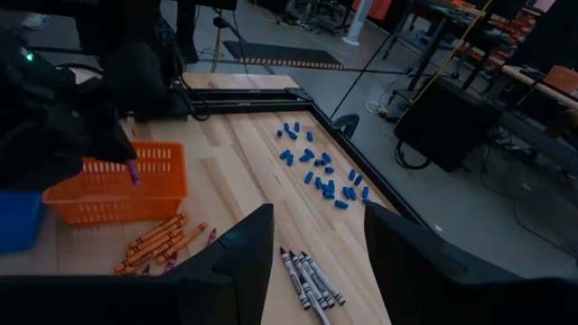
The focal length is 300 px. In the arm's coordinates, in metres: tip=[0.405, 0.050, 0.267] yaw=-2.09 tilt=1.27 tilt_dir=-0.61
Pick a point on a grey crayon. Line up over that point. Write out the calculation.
Grey crayon: pixel (293, 257)
Going straight down, the gripper lands: below the image
Offset right in the image ~ 0.067 m
Offset up in the image ~ 0.169 m
Image right, in the arm's axes = (cos(yaw), sin(yaw)) = (cos(-2.09), sin(-2.09)) = (-0.496, -0.868)
Image up, in the arm's axes = (-sin(yaw), cos(yaw)) = (0.868, -0.496)
Move = offset right * image right + offset up * image up = 0.067 * (-0.496, -0.868) + 0.169 * (0.868, -0.496) = (0.113, -0.142) m
Target = tip + move = (0.405, 0.050) + (0.113, -0.142) = (0.518, -0.092) m
Length of the move = sqrt(0.113**2 + (-0.142)**2) = 0.181 m
Lined up before moving (within 0.02 m)? 0.181 >= 0.02, so no
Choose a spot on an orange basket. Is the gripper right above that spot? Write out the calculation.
Orange basket: pixel (97, 193)
Going straight down, the gripper lands: below the image
Offset right in the image ~ -0.219 m
Offset up in the image ~ 0.220 m
Image right, in the arm's axes = (cos(yaw), sin(yaw)) = (cos(-2.09), sin(-2.09)) = (-0.496, -0.868)
Image up, in the arm's axes = (-sin(yaw), cos(yaw)) = (0.868, -0.496)
Move = offset right * image right + offset up * image up = -0.219 * (-0.496, -0.868) + 0.220 * (0.868, -0.496) = (0.300, 0.081) m
Target = tip + move = (0.405, 0.050) + (0.300, 0.081) = (0.705, 0.131) m
Length of the move = sqrt(0.300**2 + 0.081**2) = 0.311 m
Lined up (within 0.02 m)? 0.311 >= 0.02, so no
